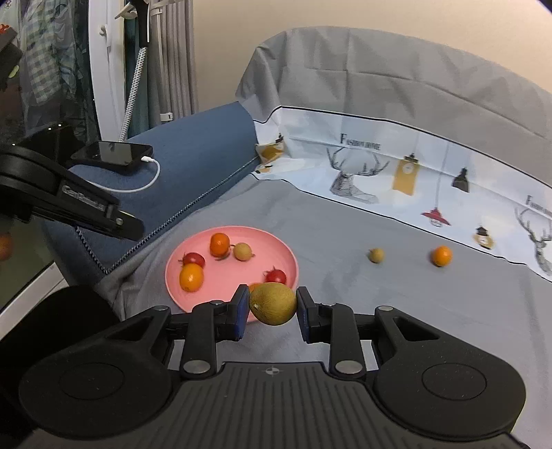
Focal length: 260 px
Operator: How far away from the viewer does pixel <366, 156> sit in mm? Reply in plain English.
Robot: About 627 millimeters.
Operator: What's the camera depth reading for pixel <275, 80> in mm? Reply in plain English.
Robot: About 646 millimeters from the camera.
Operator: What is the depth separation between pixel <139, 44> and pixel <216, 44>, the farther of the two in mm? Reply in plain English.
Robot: Approximately 267 millimeters.
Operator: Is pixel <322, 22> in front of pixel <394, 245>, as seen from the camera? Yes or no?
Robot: no
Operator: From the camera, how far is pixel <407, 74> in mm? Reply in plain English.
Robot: The depth is 506 millimeters.
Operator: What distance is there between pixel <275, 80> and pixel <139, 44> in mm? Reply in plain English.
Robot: 471 millimeters
